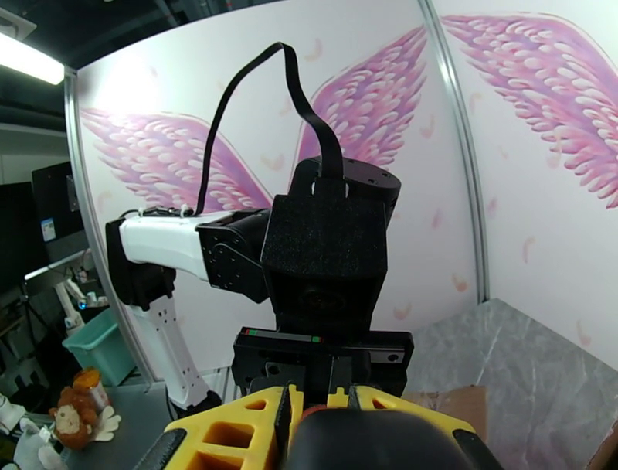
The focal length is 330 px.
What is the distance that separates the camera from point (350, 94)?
2.542 ft

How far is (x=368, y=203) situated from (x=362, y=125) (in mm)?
730

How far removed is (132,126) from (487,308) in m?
1.062

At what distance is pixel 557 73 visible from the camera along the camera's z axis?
42.6 centimetres

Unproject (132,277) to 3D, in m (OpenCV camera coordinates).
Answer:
(-0.243, 0.056, 0.374)

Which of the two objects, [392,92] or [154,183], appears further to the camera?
[392,92]

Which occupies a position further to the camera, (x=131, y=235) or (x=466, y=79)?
(x=466, y=79)

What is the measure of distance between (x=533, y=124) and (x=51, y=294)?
174.9 cm

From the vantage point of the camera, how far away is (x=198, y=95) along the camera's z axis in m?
0.714

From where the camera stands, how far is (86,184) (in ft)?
2.274

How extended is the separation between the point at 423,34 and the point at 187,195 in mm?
790

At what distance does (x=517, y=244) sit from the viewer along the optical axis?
0.702m

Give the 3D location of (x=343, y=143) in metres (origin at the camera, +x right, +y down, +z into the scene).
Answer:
(0.063, -0.227, 0.789)

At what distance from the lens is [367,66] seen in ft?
2.523

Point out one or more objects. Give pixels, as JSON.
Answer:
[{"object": "black cable", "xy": [297, 89]}]

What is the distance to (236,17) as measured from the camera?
2.280 ft

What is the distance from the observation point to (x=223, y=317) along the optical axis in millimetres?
794
